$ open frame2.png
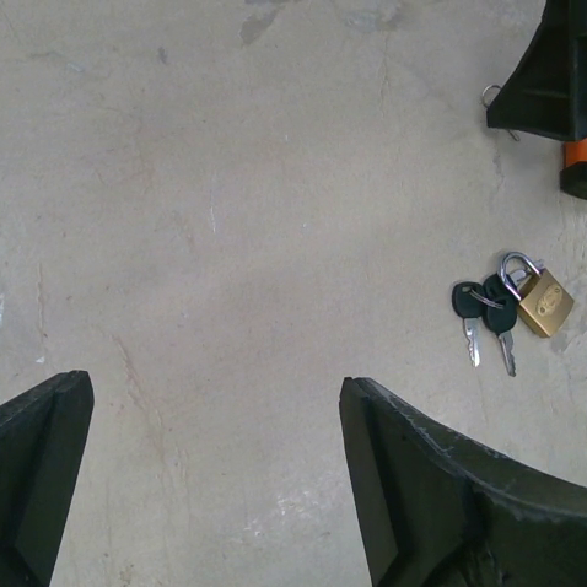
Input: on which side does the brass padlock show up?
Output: Right
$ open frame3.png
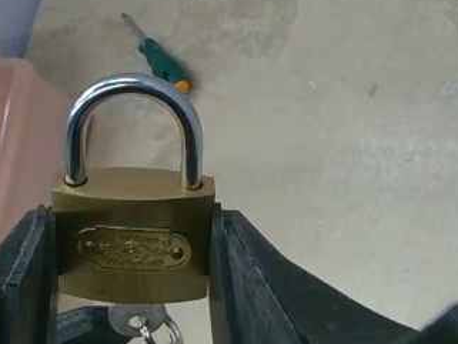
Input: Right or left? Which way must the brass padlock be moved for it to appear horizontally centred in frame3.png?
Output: Right
